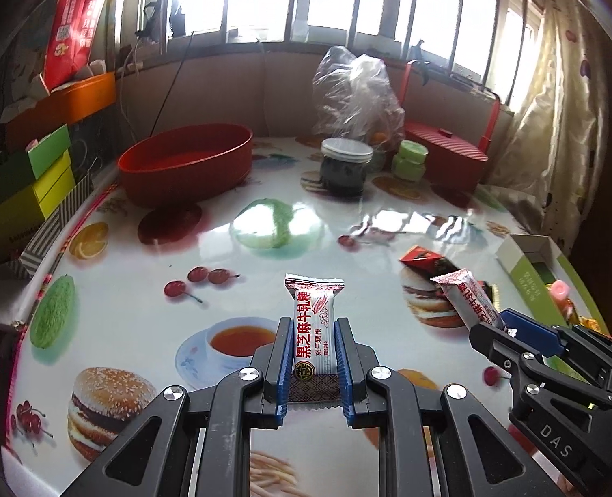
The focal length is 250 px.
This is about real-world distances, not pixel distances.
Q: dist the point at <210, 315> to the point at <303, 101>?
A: About 49.8 cm.
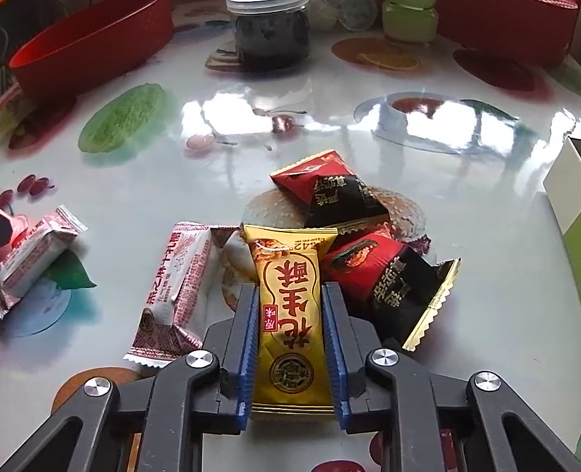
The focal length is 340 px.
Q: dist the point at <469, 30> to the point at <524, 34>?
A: About 6.0 cm.
